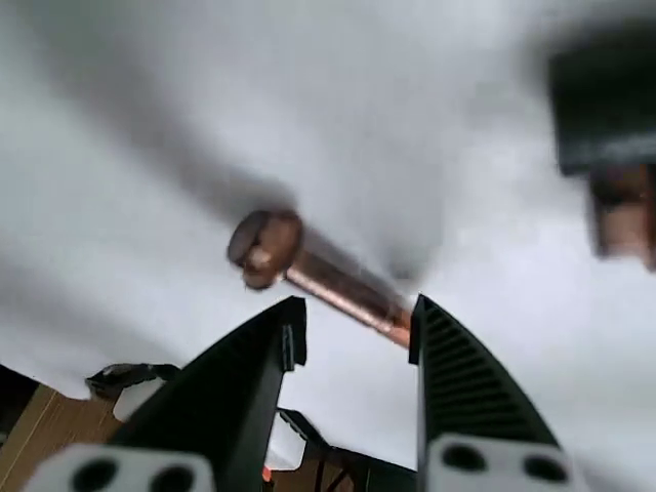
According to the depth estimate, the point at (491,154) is 10.1 centimeters from the camera.
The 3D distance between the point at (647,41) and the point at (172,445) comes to 10.9 centimeters.
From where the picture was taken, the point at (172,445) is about 8.3 centimeters away.
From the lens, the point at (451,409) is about 8.9 centimeters away.
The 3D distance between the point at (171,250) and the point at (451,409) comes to 11.2 centimeters.
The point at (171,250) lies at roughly 16.3 centimeters from the camera.
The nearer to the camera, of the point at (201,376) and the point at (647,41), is the point at (647,41).
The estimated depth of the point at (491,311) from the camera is 14.8 centimeters.
